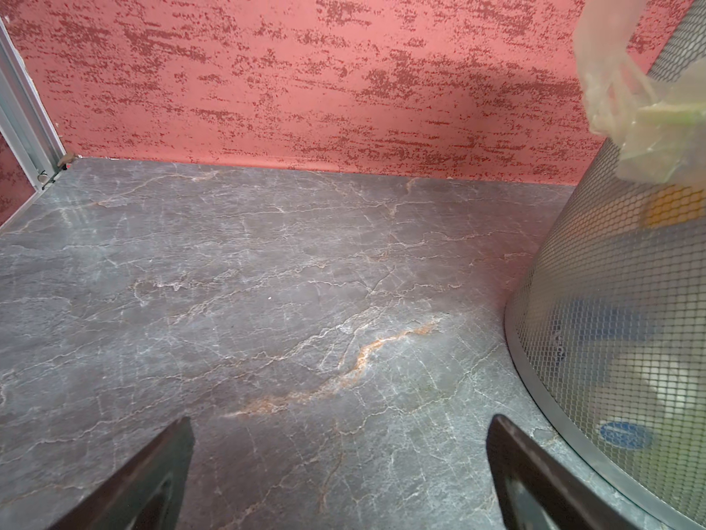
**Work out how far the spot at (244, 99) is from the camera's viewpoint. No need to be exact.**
Maybe 36 cm.

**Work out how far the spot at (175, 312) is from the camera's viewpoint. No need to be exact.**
Maybe 22 cm.

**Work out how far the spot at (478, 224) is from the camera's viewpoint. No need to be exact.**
Maybe 38 cm.

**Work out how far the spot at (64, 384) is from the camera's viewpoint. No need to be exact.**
Maybe 18 cm.

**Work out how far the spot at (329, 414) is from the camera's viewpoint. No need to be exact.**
Maybe 19 cm.

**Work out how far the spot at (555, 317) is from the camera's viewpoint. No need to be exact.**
Maybe 21 cm.

